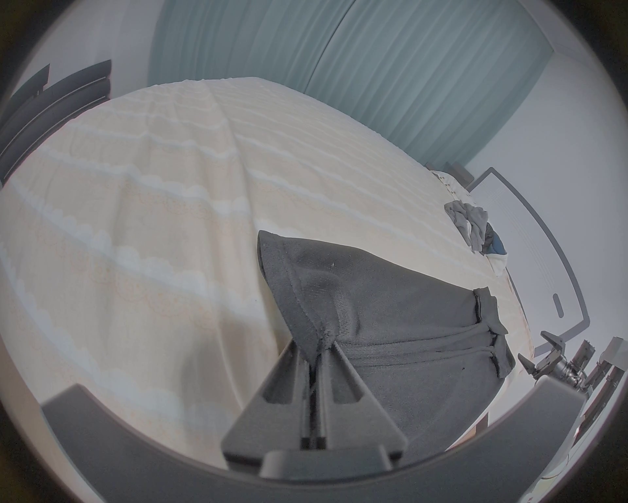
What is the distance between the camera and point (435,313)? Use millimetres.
It's about 186 millimetres away.

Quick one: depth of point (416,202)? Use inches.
About 15.6 inches from the camera.

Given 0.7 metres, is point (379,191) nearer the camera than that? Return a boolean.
True

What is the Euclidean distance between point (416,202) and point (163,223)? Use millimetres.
approx 501 millimetres

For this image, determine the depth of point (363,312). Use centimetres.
It's about 14.0 centimetres away.

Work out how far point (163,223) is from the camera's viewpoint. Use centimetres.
About 10.7 centimetres from the camera.

